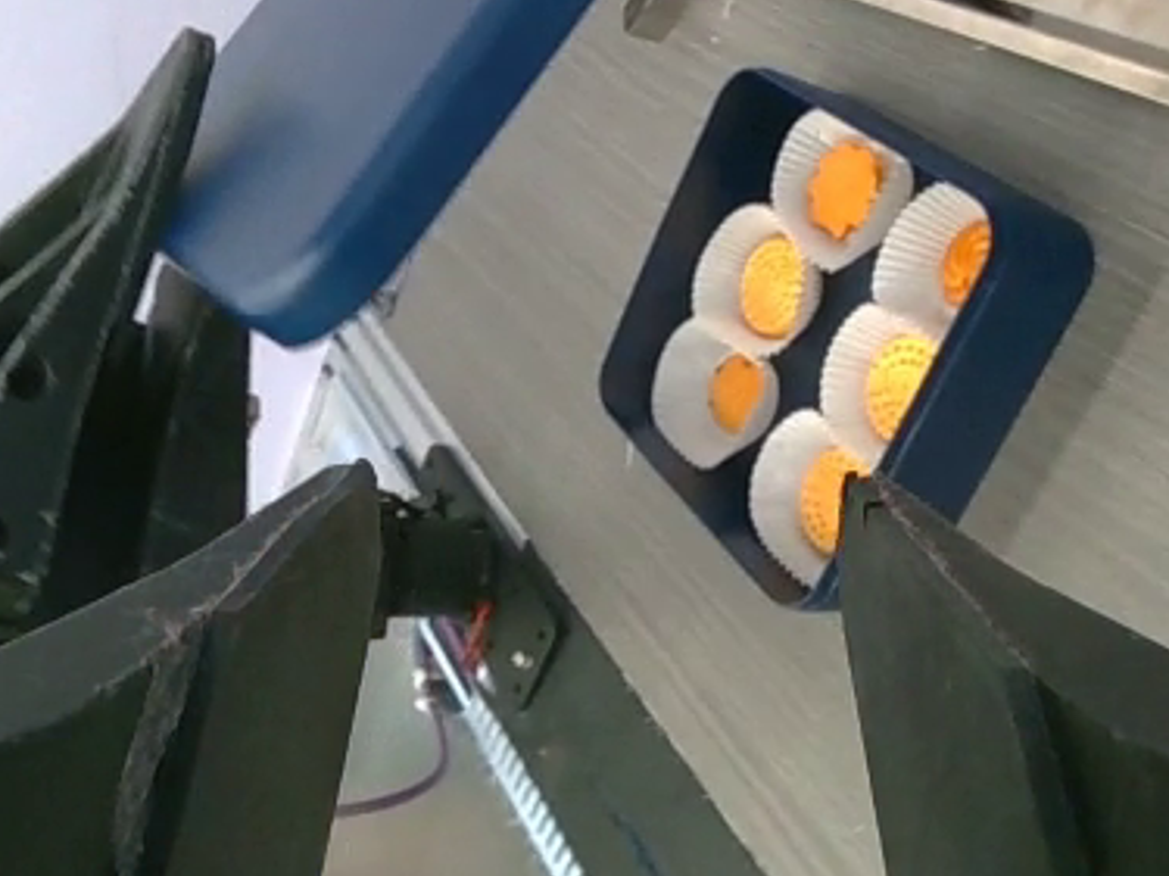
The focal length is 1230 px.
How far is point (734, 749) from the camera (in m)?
0.582
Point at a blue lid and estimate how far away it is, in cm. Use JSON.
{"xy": [403, 35], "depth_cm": 20.5}
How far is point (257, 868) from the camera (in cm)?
10.0
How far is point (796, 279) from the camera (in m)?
0.563
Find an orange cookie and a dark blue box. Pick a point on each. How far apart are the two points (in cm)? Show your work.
Orange cookie: pixel (880, 388), depth ≈ 51.9 cm
Dark blue box: pixel (1005, 338), depth ≈ 45.0 cm
Offset across the image ≈ 3.8 cm
Depth offset = 51.9 − 45.0 = 6.9 cm
Straight-line distance = √(offset across the image² + depth offset²) = √(3.8² + 6.9²) = 7.9 cm
